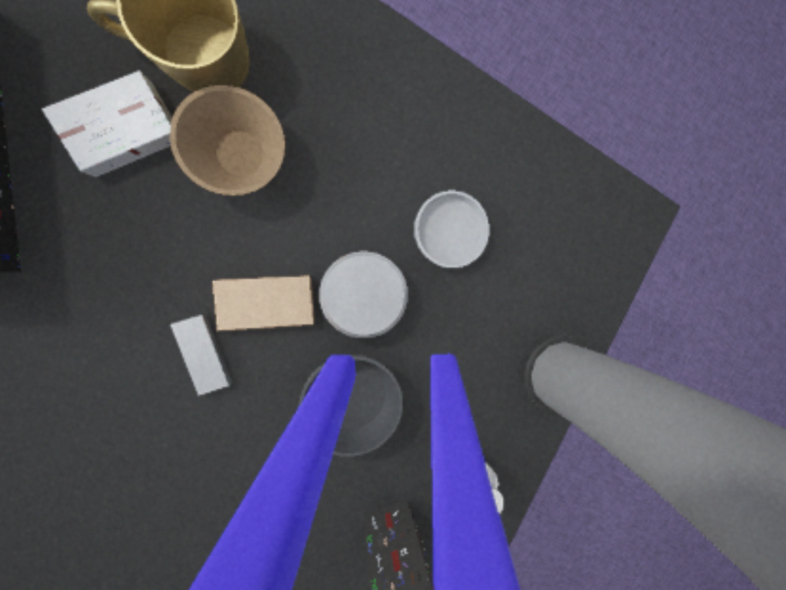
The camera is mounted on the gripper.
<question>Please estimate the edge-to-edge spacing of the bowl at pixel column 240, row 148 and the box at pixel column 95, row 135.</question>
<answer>1.3cm</answer>
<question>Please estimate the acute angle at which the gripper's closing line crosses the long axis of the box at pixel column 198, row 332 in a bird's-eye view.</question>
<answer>74°</answer>
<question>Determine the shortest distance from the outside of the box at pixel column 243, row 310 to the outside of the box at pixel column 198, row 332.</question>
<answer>1.0cm</answer>
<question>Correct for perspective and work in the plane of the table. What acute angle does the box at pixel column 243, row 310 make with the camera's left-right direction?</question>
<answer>3°</answer>
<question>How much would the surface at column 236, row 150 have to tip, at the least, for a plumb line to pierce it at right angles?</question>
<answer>0°</answer>
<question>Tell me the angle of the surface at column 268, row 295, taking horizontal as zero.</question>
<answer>0°</answer>
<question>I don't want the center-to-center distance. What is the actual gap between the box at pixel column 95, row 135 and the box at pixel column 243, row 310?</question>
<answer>12.8cm</answer>
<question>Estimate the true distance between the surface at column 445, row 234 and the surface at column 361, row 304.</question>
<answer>11.9cm</answer>
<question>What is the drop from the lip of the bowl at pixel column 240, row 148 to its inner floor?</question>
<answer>4.0cm</answer>
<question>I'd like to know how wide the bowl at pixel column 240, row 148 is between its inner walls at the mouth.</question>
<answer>8.3cm</answer>
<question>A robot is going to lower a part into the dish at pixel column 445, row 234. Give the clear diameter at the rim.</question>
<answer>7.3cm</answer>
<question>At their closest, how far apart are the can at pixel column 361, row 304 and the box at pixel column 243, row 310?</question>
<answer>0.9cm</answer>
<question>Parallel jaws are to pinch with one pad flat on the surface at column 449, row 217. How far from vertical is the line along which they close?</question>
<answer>0°</answer>
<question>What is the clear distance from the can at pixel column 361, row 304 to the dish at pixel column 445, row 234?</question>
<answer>3.2cm</answer>
